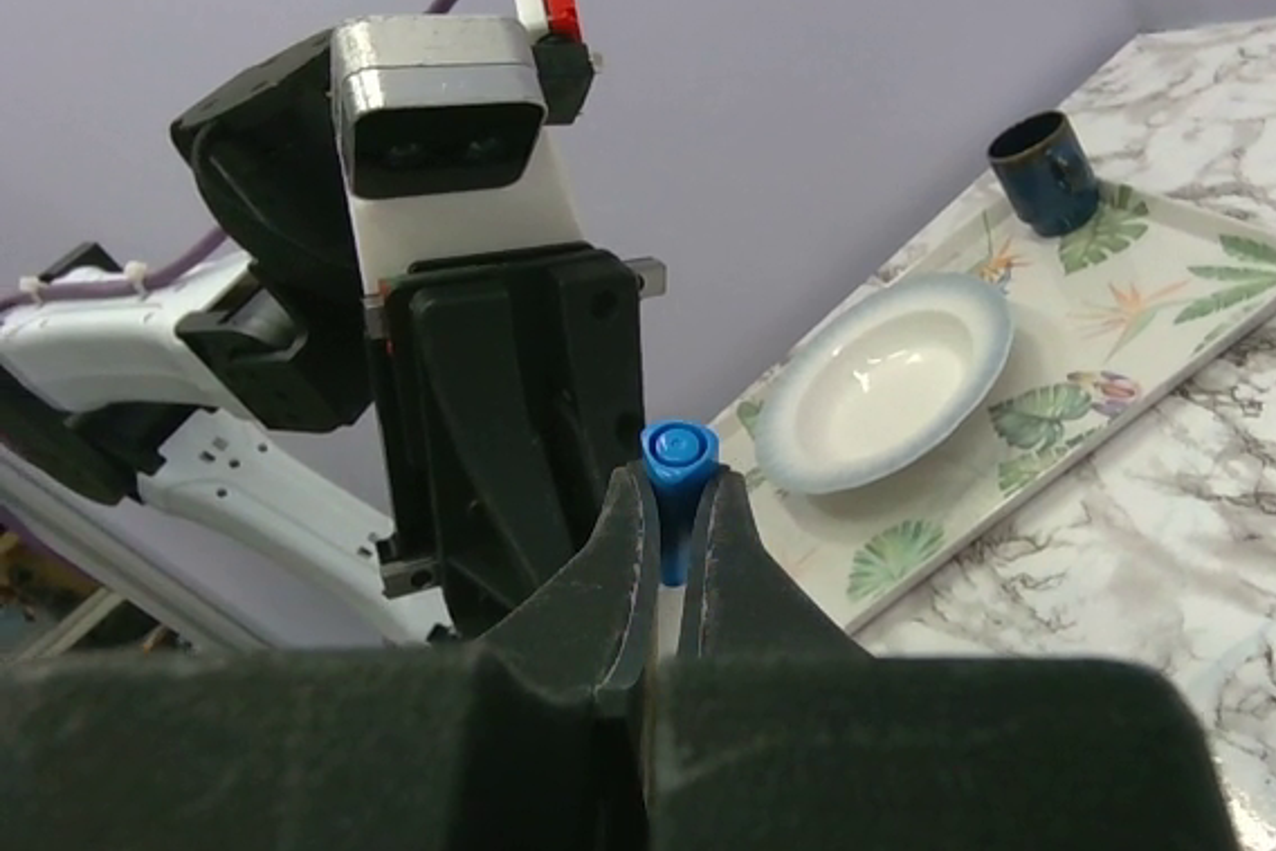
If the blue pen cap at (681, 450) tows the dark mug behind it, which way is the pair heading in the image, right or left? left
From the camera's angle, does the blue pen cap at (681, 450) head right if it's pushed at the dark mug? yes
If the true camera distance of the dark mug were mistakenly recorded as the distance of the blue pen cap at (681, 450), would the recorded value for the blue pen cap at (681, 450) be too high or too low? too high
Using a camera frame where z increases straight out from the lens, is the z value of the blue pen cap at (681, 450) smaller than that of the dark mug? yes
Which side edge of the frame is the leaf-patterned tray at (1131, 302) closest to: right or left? right
